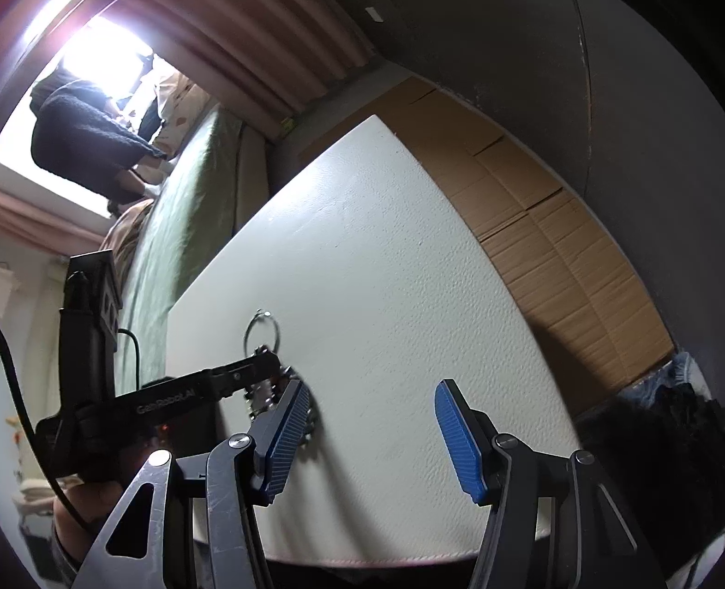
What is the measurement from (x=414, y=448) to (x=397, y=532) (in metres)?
0.06

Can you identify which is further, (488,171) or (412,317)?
(488,171)

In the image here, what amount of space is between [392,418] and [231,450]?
0.341 feet

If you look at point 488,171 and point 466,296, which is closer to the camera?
point 466,296

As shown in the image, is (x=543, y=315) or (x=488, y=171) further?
(x=488, y=171)

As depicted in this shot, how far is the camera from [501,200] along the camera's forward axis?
0.62m

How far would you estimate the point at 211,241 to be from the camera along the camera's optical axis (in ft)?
2.06

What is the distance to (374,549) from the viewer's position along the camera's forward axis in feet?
0.40

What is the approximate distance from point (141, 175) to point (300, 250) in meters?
1.71

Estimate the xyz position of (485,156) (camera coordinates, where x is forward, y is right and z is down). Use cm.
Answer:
(68.5, 34.4, -39.7)

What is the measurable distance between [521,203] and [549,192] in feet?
0.28

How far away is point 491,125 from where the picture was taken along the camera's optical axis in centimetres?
70.8

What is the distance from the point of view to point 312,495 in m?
0.16

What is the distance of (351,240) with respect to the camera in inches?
8.48

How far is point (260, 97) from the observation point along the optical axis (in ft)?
3.94

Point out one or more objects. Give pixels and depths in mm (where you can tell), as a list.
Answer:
- hoop [261,336]
- beads [265,398]: 203 mm
- green-covered bed [192,189]: 669 mm

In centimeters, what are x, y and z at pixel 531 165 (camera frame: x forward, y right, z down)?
(60.0, 44.1, -35.0)

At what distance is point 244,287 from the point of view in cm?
28.6
